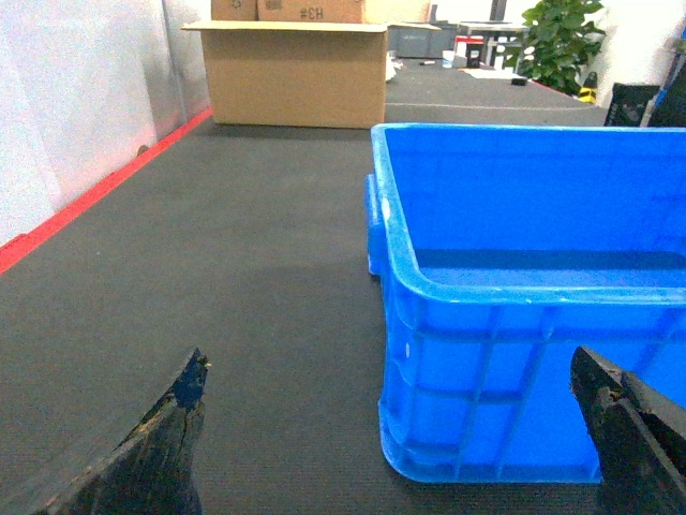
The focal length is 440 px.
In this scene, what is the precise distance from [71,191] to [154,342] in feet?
1.58

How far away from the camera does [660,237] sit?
1.788 feet

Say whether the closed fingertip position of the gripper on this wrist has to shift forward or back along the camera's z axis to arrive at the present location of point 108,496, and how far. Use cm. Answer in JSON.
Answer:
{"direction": "back", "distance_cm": 3.4}

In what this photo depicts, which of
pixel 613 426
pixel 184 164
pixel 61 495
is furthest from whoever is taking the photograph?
pixel 184 164

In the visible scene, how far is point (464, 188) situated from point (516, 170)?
0.06m

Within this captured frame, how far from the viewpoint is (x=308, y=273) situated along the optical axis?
53.1 centimetres

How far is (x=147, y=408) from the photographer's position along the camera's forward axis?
82mm

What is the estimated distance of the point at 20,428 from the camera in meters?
0.34

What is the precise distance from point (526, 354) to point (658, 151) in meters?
0.40

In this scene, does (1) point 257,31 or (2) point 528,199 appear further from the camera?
(1) point 257,31

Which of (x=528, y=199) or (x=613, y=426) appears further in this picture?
(x=528, y=199)

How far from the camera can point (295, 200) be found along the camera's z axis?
73.2cm

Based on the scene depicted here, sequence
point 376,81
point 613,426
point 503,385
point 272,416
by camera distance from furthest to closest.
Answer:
point 376,81 → point 272,416 → point 503,385 → point 613,426

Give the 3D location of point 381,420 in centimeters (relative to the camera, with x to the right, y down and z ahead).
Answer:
(2.2, 12.0, 33.7)

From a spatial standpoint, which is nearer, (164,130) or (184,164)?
(184,164)

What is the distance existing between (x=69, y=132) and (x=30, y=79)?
0.333 feet

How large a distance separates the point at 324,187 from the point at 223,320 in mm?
395

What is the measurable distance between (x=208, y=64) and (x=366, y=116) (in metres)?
0.41

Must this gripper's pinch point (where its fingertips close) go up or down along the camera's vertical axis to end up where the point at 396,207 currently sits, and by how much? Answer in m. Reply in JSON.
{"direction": "up", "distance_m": 0.064}

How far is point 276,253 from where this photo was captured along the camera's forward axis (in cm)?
57.3

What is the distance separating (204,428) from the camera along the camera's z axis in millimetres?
338

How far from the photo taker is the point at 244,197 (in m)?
0.74

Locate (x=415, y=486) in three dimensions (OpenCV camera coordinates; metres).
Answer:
(0.044, 0.153, 0.300)

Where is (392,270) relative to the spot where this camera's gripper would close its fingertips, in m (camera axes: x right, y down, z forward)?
(0.013, -0.020, 0.129)

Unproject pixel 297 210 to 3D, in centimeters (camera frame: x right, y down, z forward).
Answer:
(-8.8, -9.0, 69.6)

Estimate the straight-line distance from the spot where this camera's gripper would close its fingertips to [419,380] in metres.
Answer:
0.16

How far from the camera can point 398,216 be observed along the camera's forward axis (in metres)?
0.29
